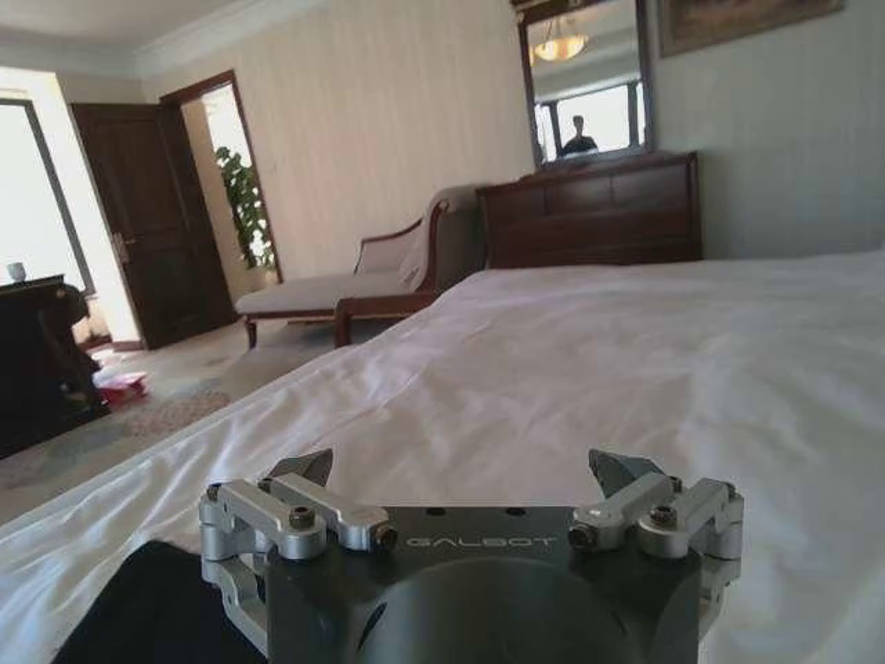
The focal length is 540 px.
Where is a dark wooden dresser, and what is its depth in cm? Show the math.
Pixel: (625, 210)
Edge pixels: (484, 220), (697, 205)
Apparent size = sqrt((697 - 484)^2 + (220 - 205)^2) = 214 px
True size ≈ 110.7 cm
Depth = focal length * true size / apparent size = 540 * 110.7 / 214 = 279.3 cm
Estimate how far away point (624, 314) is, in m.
0.953
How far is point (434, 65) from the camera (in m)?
3.481
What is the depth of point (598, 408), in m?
0.625
